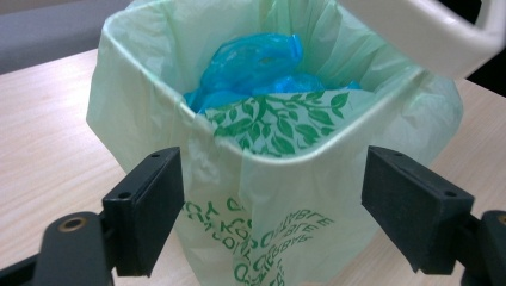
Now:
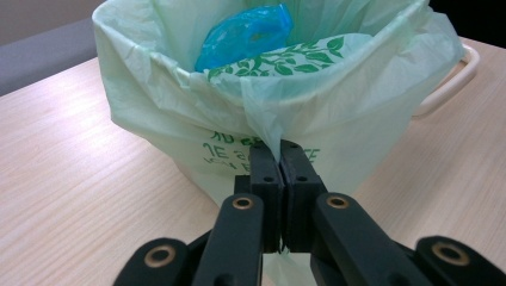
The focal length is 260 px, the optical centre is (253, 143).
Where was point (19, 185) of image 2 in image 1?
[7, 173]
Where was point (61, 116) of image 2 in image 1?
[59, 105]
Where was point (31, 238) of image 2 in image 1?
[13, 231]
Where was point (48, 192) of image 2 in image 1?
[36, 184]
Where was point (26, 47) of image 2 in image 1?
[30, 17]
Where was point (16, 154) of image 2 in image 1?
[8, 139]
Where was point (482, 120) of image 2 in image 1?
[472, 166]
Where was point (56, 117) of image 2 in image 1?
[54, 105]
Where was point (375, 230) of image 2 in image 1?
on the gripper
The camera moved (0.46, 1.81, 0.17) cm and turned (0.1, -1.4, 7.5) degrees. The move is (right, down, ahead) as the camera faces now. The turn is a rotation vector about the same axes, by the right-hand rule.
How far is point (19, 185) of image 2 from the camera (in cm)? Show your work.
In image 1: (7, 173)
Lens distortion: small
Without the rotation = (7, 173) rotated by (-0.1, 1.4, -7.5) degrees = (25, 204)
Parallax in y = 204 - 185 = 19 px
Pixels from centre = 204 - 143 = 61 px
Depth = (focal length * move down - pixels from centre * move ahead) / parallax = (260 * 1.81 - 61 * 0.17) / 19 = (470.6 - 10.37) / 19 = 460.23 / 19 = 24.2 cm
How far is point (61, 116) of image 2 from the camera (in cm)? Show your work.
In image 1: (59, 105)
Lens distortion: small
Without the rotation = (59, 105) rotated by (-0.1, 1.4, -7.5) degrees = (66, 131)
Parallax in y = 131 - 116 = 15 px
Pixels from centre = 131 - 143 = -12 px
Depth = (focal length * move down - pixels from centre * move ahead) / parallax = (260 * 1.81 - (-12) * 0.17) / 15 = (470.6 - (-2.04)) / 15 = 472.64 / 15 = 31.5 cm
